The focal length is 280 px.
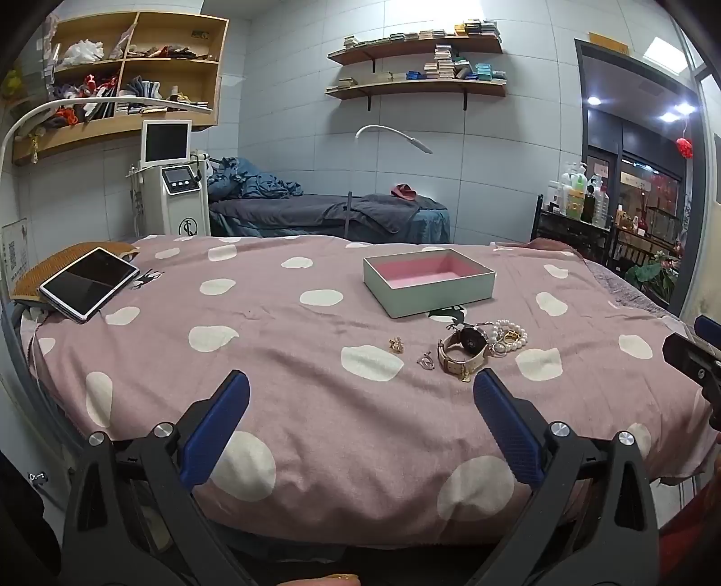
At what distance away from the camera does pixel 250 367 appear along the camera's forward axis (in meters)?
0.27

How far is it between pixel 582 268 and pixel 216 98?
84.11 inches

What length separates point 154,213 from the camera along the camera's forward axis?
1131 millimetres

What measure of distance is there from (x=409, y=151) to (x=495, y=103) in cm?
65.7

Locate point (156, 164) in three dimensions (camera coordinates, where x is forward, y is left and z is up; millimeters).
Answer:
(1120, 1144, 712)

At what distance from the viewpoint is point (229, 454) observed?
18.5cm

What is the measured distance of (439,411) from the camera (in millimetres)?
224

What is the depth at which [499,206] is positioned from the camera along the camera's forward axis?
1.43 meters

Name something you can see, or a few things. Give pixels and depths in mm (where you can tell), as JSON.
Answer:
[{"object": "pale green box", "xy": [429, 281]}, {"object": "pearl bracelet", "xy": [511, 336]}, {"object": "gold earring", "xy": [396, 344], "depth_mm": 334}, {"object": "tablet", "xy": [87, 283]}, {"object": "watch", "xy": [464, 349], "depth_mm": 322}, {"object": "small ring", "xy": [426, 363]}]

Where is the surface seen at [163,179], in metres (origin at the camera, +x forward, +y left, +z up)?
(1.112, 1.042, 0.592)

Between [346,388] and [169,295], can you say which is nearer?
[346,388]

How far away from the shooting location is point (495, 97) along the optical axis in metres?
1.18

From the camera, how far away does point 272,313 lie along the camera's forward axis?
39.0cm

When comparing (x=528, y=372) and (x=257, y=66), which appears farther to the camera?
(x=257, y=66)

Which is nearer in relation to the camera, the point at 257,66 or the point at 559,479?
the point at 559,479

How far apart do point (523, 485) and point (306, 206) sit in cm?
149.6

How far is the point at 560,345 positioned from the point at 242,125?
321.3cm

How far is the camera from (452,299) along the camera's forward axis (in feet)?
1.41
